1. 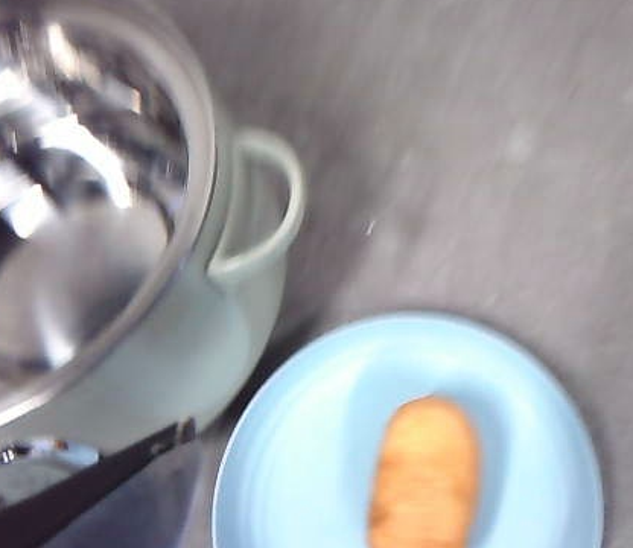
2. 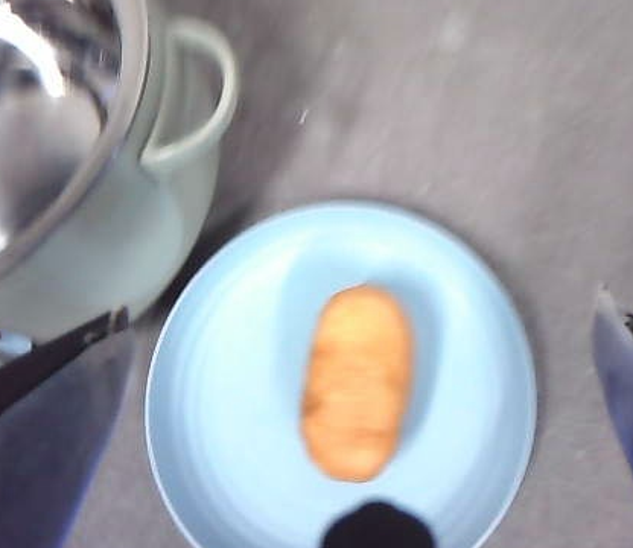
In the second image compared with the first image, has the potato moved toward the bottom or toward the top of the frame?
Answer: toward the top
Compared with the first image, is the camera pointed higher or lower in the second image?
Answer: lower
